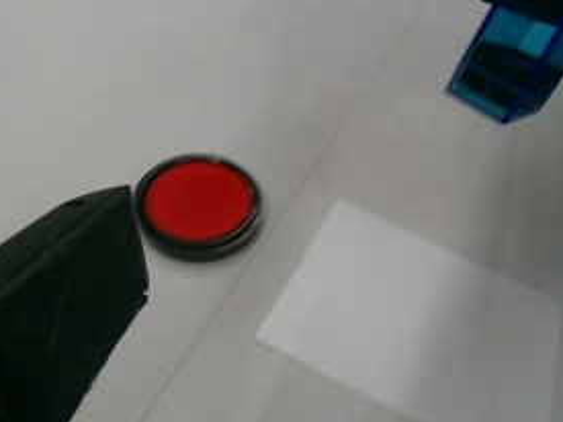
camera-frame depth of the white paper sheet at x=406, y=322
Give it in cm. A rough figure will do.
24 centimetres

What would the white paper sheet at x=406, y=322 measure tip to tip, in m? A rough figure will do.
0.15 metres

